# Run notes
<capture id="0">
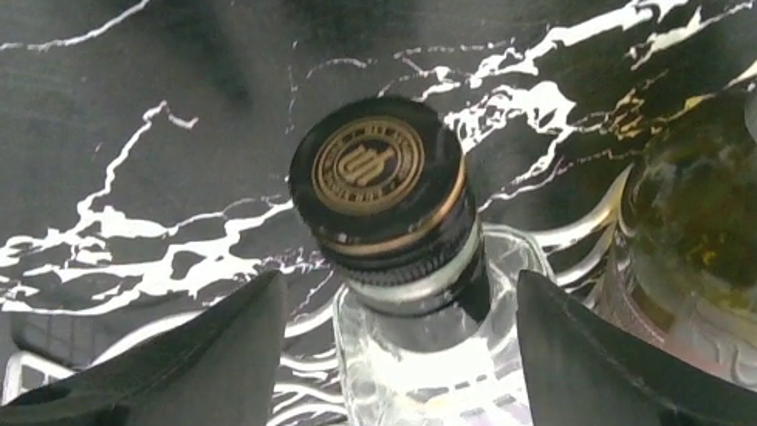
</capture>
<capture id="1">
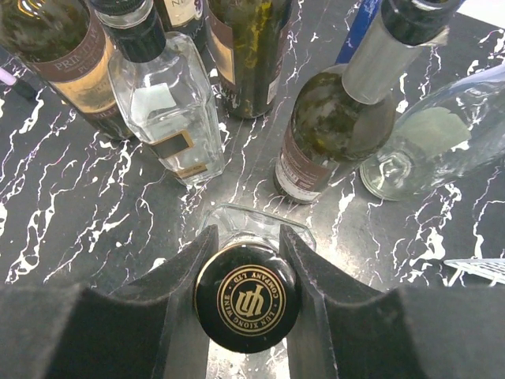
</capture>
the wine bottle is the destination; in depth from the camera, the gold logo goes farther
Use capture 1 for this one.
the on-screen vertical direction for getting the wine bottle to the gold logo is down
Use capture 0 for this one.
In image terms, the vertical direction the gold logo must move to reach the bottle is down.
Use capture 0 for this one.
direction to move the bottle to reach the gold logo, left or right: left
